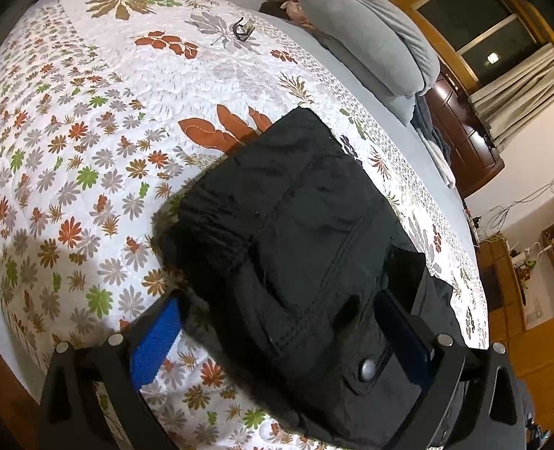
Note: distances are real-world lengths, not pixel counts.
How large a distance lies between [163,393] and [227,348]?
0.137 ft

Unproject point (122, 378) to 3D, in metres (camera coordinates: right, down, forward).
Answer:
(-0.046, 0.045, 0.044)

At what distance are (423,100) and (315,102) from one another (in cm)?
123.1

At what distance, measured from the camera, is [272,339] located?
75mm

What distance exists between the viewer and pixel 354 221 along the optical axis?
0.464 feet

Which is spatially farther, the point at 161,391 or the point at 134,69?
the point at 134,69

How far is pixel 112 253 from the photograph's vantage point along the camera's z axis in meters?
0.087

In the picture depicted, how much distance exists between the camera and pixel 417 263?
15.0 centimetres

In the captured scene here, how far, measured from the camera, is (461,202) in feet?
4.312

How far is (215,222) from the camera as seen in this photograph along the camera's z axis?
8.5 centimetres

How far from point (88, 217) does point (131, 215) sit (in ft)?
0.081

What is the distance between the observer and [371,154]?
0.432m

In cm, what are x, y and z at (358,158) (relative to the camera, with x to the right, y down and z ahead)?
(14.0, -11.6, 36.2)

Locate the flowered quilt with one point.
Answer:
(96,136)

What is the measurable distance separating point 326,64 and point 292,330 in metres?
0.809

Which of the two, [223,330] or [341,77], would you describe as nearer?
[223,330]

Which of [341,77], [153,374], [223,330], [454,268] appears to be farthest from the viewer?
[341,77]

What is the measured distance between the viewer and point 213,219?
85mm
